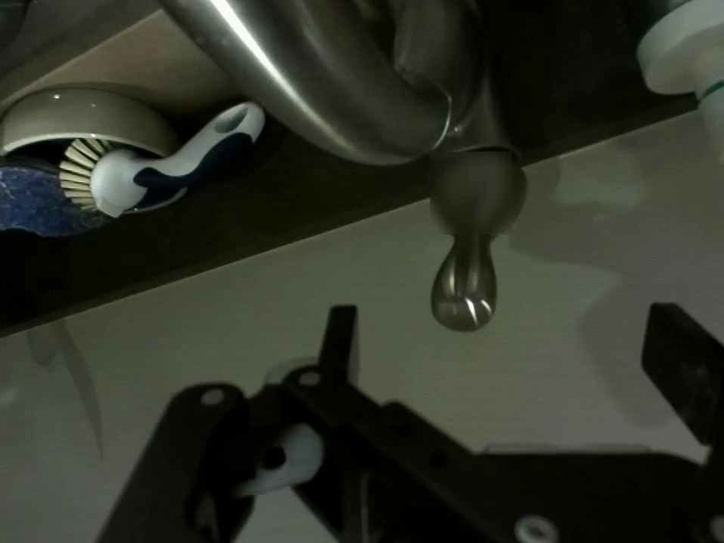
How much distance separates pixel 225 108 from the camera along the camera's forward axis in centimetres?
44.5

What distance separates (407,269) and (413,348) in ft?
0.192

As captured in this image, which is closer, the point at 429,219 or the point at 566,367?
the point at 566,367

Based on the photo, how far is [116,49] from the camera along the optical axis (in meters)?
0.374

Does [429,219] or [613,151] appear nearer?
[613,151]

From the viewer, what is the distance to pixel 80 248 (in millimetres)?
549

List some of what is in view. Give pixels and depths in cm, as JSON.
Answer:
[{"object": "brush", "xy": [173, 166], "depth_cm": 41.4}, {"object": "bowl", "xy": [87, 121], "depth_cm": 39.2}, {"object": "lever", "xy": [464, 287], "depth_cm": 20.7}]

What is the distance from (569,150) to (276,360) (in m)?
0.271

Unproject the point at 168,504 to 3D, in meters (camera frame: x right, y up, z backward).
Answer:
(-0.028, -0.035, -0.084)

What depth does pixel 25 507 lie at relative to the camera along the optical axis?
21.79 inches

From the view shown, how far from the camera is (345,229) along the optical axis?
440 millimetres

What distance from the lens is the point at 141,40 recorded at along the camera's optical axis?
0.369 metres

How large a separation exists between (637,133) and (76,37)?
371mm

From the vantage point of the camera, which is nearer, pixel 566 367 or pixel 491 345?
pixel 566 367

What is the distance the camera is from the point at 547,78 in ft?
1.161

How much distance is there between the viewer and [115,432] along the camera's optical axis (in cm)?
51.7

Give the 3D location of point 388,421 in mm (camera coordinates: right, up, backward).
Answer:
(5, -26, -94)

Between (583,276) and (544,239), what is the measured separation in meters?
0.035
